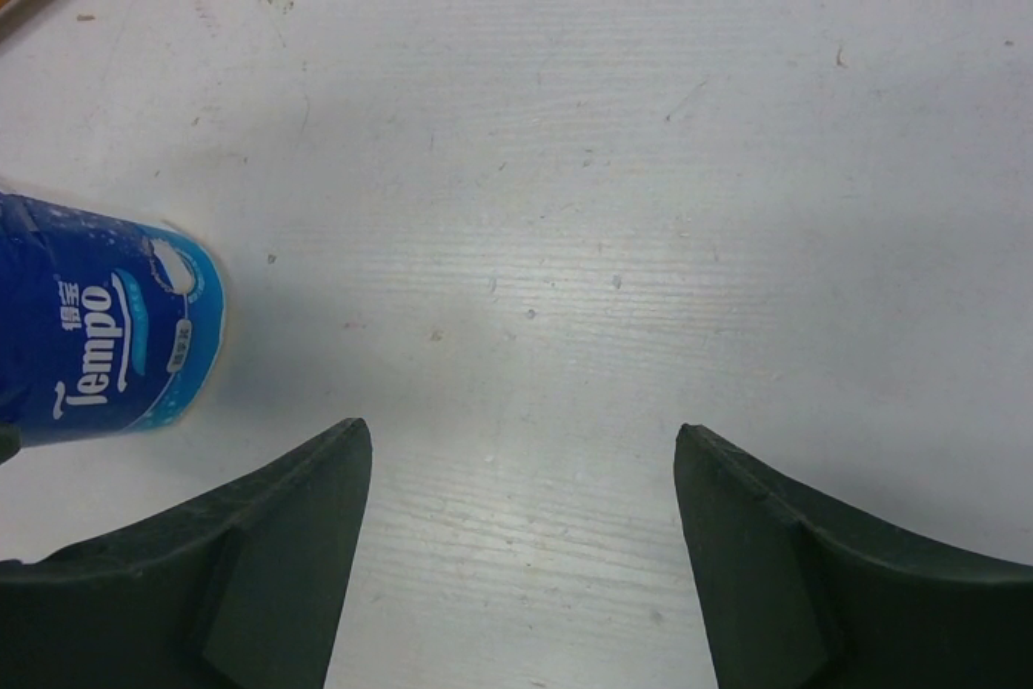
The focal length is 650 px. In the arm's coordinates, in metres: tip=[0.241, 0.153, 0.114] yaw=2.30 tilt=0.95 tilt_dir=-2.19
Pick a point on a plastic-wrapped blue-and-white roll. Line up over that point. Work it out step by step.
Plastic-wrapped blue-and-white roll: at (68, 295)
Going straight down, the gripper lands at: (606, 412)
Error right in the image ≈ -0.182 m
Error up in the image ≈ 0.044 m
Image right, in the arm's axes = (cos(yaw), sin(yaw)) = (cos(2.30), sin(2.30)) = (-0.666, 0.746)
Image up, in the arm's axes = (-sin(yaw), cos(yaw)) = (-0.746, -0.666)
Move = error right * image right + error up * image up = -0.182 * (-0.666, 0.746) + 0.044 * (-0.746, -0.666) = (0.088, -0.165) m
Target = tip + move = (0.241, 0.153) + (0.088, -0.165) = (0.329, -0.012) m
Distance to move = sqrt(0.088^2 + (-0.165)^2) = 0.187 m
Lined up before the move (within 0.02 m)? 0.187 >= 0.02, so no
